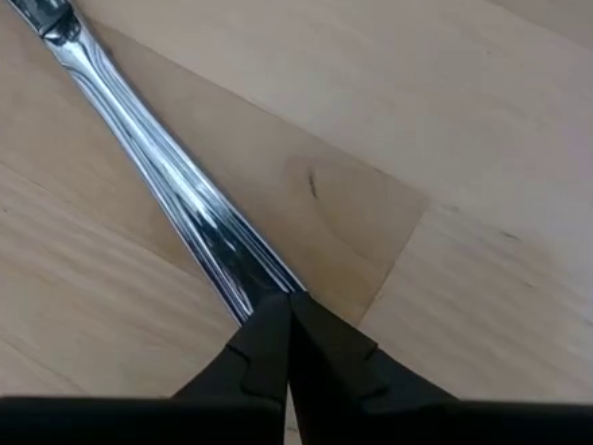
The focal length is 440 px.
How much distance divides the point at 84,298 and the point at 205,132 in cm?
5.5

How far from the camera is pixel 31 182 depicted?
10.9cm

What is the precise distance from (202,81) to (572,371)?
113mm

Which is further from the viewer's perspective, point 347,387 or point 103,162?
point 103,162

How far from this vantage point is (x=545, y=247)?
0.108 m

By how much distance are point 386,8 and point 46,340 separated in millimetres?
122

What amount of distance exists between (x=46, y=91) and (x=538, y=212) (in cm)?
12.5

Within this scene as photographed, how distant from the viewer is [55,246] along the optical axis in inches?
4.33

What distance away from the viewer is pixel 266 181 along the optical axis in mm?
108

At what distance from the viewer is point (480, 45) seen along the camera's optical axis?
0.105 metres

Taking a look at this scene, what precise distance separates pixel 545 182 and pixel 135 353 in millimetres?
110

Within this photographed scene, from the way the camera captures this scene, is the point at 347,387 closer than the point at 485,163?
Yes

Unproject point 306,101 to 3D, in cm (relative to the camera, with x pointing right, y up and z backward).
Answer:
(0.2, 2.9, -10.7)

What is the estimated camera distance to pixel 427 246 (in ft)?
0.357

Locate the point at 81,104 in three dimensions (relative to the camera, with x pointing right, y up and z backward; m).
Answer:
(-0.055, 0.030, -0.106)

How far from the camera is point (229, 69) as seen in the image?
0.107m

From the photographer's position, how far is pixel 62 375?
0.369ft

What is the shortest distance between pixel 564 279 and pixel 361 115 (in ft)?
0.200

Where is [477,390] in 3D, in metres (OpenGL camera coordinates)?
(0.044, -0.041, -0.111)

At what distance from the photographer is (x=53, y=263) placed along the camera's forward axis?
110 millimetres
